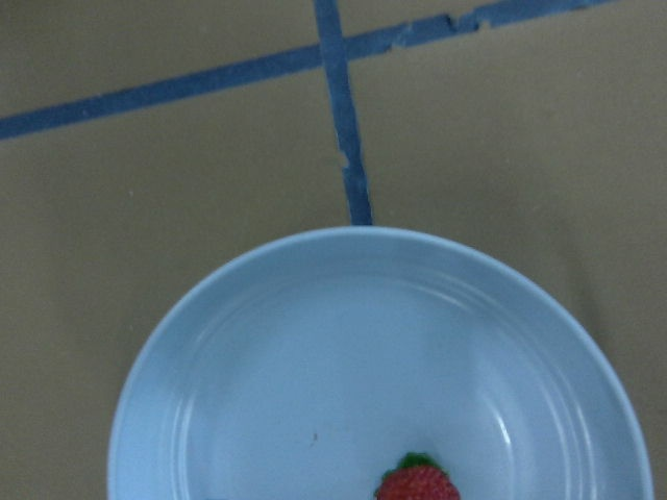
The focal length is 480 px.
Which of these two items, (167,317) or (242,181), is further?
(242,181)

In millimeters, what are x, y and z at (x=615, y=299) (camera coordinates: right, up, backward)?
(108, -20, -186)

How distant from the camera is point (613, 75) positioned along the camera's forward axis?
185 millimetres

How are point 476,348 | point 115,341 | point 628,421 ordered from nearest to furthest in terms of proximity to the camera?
point 628,421 < point 476,348 < point 115,341

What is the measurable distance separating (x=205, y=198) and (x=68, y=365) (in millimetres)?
99

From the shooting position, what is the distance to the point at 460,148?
0.193 meters

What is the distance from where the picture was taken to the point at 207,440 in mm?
203

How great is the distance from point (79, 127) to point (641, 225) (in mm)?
238

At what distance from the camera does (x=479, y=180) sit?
7.57 inches

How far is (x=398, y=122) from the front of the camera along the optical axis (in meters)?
0.196

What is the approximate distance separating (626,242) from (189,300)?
0.555ft

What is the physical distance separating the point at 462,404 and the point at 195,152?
0.153 m

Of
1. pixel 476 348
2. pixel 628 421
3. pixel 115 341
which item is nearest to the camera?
pixel 628 421

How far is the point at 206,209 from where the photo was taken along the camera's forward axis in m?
0.208

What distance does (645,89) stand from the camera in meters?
0.183

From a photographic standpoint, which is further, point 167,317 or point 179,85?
point 179,85

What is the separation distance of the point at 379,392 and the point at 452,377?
1.18 inches

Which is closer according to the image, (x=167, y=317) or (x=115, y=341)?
(x=167, y=317)

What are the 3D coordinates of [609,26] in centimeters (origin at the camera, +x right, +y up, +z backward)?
(10.5, 8.5, -18.4)

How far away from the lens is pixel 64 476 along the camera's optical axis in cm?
21.9

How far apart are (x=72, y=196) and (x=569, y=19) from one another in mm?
221

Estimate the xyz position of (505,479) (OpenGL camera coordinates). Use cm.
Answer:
(6.7, -9.1, -19.0)

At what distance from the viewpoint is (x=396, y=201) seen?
0.646 ft
